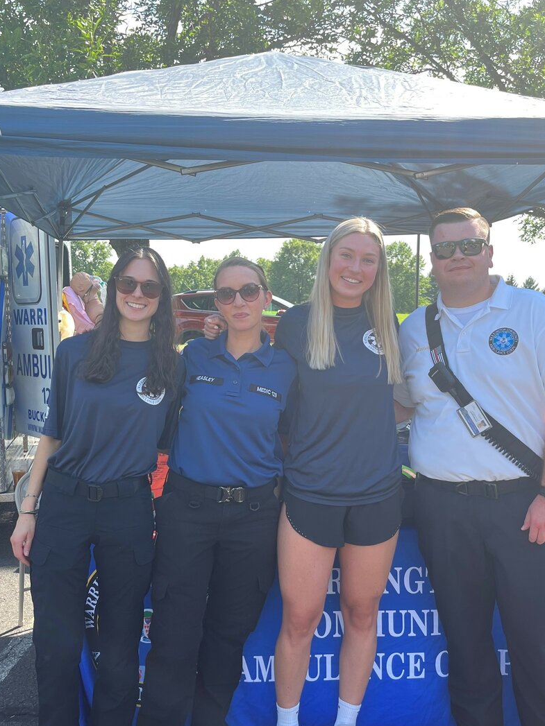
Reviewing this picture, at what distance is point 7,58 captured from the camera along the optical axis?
31.5 ft

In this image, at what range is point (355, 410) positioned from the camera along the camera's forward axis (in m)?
2.62

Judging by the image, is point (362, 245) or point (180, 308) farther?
point (180, 308)

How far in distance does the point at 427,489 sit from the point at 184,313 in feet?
46.1

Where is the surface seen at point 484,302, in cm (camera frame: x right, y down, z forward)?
(77, -22, 281)

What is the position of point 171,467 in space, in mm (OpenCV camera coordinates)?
(-350, 363, 2685)

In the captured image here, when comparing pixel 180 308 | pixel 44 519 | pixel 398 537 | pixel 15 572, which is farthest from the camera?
pixel 180 308

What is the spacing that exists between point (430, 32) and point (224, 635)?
14217mm

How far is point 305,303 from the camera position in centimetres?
290

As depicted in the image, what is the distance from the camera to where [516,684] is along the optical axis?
2843 mm

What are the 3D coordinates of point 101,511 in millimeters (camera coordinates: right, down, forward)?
(-565, 492, 2553)

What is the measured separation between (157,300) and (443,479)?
1.21 m

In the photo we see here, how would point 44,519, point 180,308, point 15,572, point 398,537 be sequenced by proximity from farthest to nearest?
point 180,308, point 15,572, point 398,537, point 44,519

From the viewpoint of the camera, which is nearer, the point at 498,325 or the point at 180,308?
the point at 498,325

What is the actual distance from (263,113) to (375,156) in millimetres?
442

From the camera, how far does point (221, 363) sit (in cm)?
269

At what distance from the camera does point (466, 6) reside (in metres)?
14.5

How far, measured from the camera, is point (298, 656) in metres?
2.80

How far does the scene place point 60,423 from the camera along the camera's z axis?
264 cm

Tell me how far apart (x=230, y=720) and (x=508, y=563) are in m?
1.25

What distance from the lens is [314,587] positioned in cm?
269

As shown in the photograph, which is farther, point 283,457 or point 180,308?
point 180,308

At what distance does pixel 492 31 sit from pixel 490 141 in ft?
42.7
